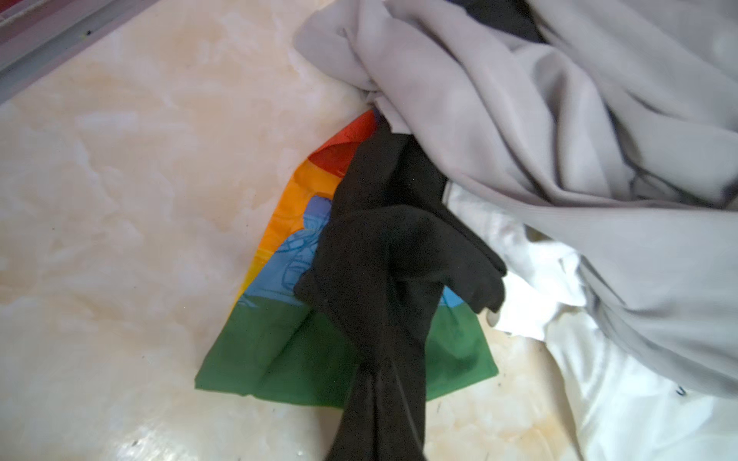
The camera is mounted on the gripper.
Depth of the spot at pixel x=419, y=146 from the viewer? A rough figure will do. Say it as you would aloud.
fourteen centimetres
Does the spot at pixel x=178, y=17 fall at a range of less than 7 centimetres from the camera? (yes/no)
no
Give the 3D distance separating the spot at pixel x=645, y=107 and the spot at pixel x=664, y=288. A rough figure will do. Say it as you would aloud.
nine centimetres
Estimate the distance that separates the spot at pixel x=100, y=149 and the spot at pixel x=419, y=146. A rough figure will do. Say it as you would aloud.
sixteen centimetres
